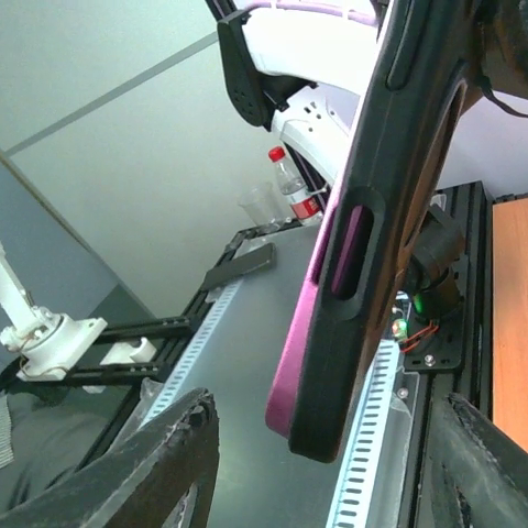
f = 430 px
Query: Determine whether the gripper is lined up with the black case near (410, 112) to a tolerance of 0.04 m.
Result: no
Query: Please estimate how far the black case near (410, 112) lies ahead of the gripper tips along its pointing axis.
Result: approximately 14 mm
